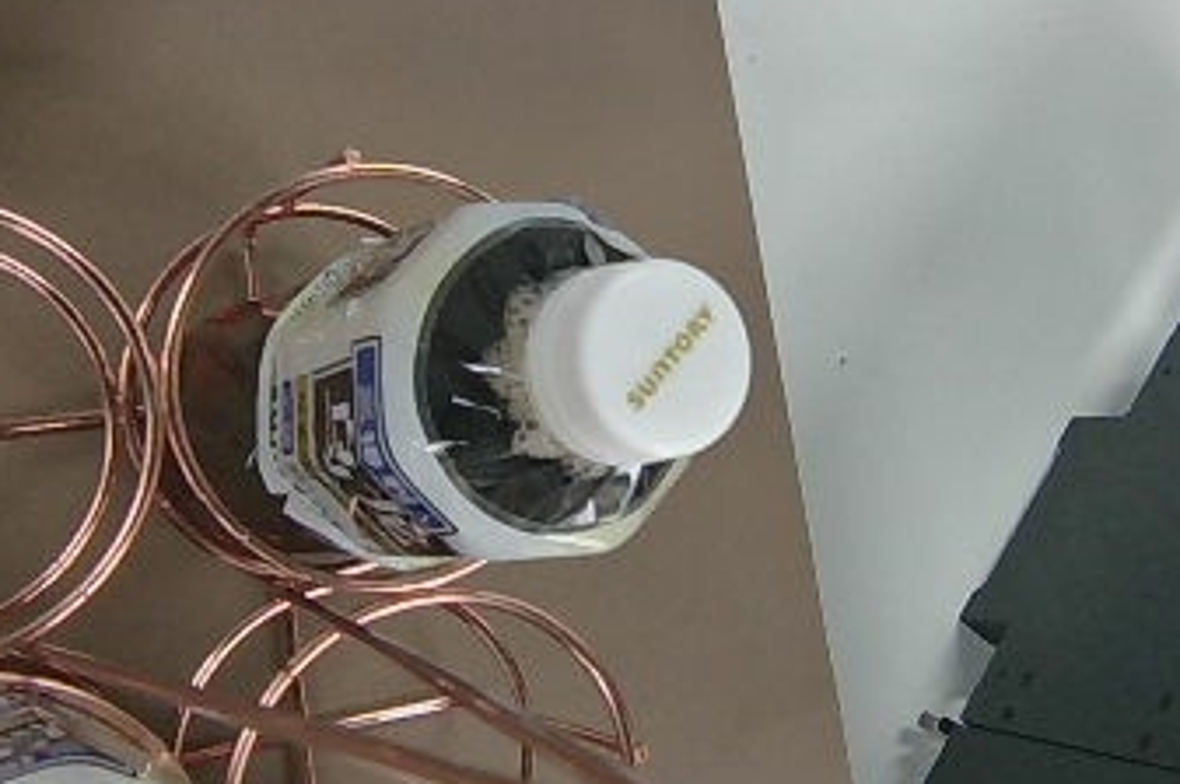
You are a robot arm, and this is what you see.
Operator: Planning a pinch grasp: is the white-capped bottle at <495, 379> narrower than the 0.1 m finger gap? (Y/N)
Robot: Y
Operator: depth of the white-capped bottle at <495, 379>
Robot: It's roughly 26.0 cm from the lens.
